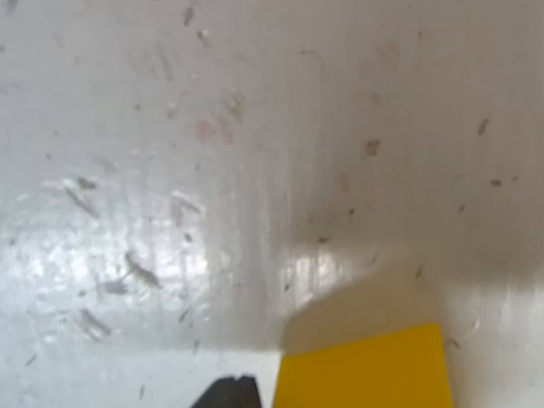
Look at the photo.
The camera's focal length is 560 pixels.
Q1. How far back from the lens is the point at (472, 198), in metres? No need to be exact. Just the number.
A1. 0.10

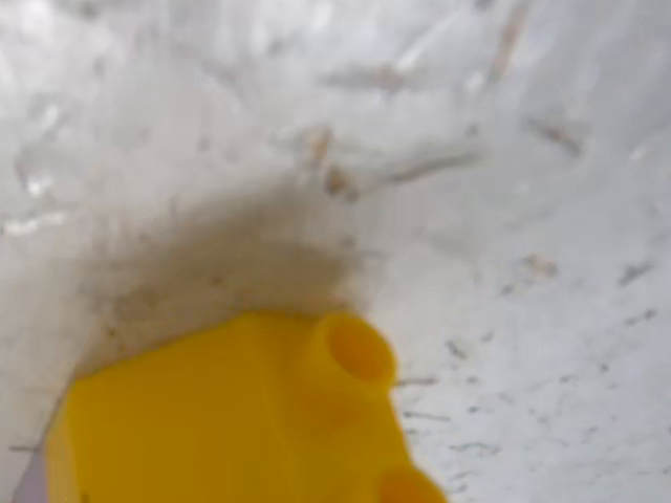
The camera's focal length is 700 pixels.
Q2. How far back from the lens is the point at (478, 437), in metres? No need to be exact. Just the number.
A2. 0.12

